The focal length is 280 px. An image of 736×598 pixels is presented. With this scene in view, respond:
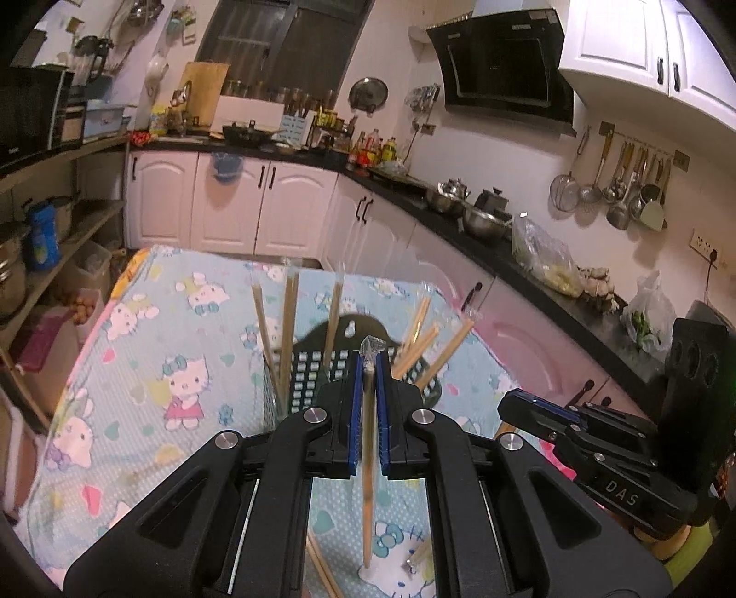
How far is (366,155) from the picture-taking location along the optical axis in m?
1.72

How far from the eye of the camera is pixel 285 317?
0.25m

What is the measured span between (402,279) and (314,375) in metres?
0.78

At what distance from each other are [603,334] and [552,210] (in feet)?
2.52

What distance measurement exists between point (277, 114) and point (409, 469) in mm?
2146

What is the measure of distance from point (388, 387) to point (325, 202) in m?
1.66

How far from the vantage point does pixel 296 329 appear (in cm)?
47.2

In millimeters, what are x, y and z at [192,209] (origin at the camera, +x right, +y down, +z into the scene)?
(-966, -461, 1304)

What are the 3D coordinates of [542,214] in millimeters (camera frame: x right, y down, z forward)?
(769, -348, 1046)

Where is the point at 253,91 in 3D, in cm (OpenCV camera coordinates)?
(-80.6, -142.7, 150.7)

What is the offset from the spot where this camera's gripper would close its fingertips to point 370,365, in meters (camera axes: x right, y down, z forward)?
(0.001, -0.006, -0.020)

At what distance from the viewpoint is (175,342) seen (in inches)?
13.73

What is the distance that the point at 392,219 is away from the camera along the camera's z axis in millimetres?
1105

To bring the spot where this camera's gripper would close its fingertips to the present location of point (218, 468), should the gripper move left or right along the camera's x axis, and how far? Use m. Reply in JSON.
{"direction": "left", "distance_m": 0.037}

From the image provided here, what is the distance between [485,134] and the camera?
4.218ft

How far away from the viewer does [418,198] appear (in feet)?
3.62

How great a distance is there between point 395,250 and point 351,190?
54.9cm

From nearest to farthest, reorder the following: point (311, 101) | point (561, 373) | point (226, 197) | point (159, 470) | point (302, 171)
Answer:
1. point (159, 470)
2. point (561, 373)
3. point (226, 197)
4. point (302, 171)
5. point (311, 101)

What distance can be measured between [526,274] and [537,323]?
0.380 ft

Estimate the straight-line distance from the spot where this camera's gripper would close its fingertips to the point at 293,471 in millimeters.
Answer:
77

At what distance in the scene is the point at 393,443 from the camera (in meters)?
0.07

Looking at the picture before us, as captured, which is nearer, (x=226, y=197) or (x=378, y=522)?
(x=378, y=522)

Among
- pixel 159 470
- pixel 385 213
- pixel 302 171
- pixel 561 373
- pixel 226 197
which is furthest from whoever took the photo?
pixel 302 171

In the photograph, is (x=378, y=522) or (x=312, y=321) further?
(x=312, y=321)

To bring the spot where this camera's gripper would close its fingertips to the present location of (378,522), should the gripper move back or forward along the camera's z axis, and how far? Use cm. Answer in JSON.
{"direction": "forward", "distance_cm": 10.0}

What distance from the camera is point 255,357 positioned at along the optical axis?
386 mm

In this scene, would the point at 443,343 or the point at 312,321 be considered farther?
the point at 443,343
